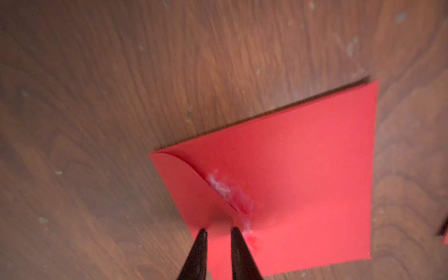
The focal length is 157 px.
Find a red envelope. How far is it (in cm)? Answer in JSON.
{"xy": [303, 169], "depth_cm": 8.6}
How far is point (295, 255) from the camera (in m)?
0.110
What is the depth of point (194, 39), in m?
0.067
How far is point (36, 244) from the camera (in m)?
0.120
